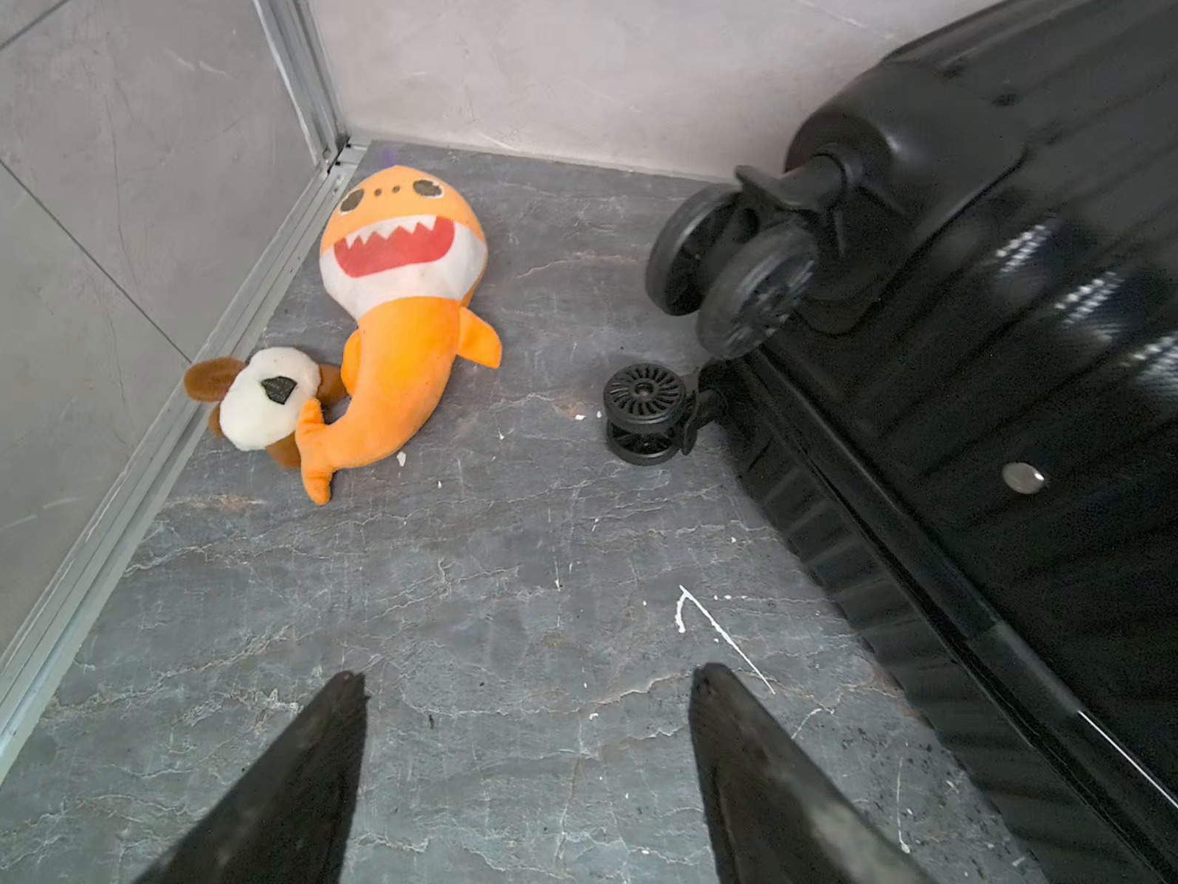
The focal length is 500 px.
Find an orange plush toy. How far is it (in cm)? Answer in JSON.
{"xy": [401, 244], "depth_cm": 32.2}
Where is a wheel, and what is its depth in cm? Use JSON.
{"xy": [696, 225], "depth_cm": 18.3}
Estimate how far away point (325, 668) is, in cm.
28.7
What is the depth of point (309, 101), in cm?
51.4
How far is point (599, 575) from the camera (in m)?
0.31
